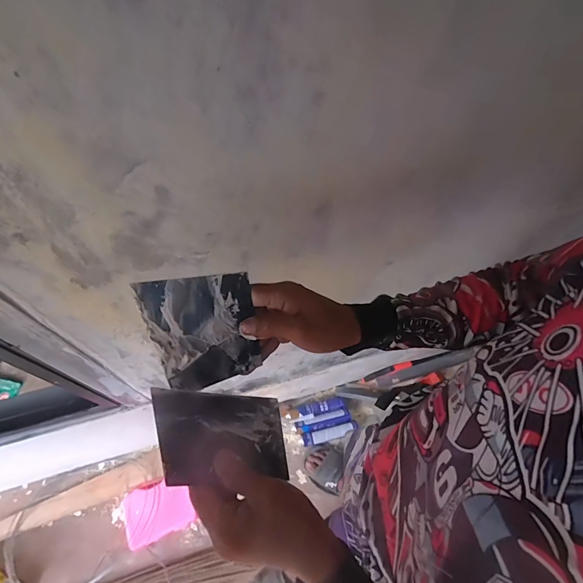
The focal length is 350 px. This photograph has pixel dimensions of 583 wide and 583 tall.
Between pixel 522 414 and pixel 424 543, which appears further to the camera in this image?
pixel 424 543

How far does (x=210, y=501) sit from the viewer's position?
0.303 metres

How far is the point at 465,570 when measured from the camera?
0.235m

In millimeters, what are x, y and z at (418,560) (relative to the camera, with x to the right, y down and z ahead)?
(110, 233, 308)

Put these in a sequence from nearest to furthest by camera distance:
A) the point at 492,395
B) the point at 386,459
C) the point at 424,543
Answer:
the point at 492,395 < the point at 424,543 < the point at 386,459

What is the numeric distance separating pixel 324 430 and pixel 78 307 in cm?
107.5

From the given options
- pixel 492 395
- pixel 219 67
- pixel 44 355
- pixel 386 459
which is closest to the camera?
pixel 219 67

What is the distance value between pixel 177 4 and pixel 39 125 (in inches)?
4.63

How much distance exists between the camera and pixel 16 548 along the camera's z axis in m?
1.090

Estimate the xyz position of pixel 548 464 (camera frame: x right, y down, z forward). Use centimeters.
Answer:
(15.3, 10.3, 21.1)

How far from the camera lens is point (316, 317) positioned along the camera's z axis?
0.340 meters

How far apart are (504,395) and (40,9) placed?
374 mm

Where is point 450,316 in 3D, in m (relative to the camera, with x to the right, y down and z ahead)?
(0.176, 0.027, 0.393)

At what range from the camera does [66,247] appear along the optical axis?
1.105ft

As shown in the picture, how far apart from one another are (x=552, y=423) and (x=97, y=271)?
1.355ft

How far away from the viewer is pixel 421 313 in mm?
381

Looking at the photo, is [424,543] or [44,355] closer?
[424,543]

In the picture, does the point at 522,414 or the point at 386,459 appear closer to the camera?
the point at 522,414

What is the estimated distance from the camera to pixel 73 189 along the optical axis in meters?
0.283

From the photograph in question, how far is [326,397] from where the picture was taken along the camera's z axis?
136.2 cm

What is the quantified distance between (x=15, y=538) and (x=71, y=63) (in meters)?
1.449

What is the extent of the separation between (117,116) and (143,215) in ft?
0.324

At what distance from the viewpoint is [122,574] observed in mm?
1088
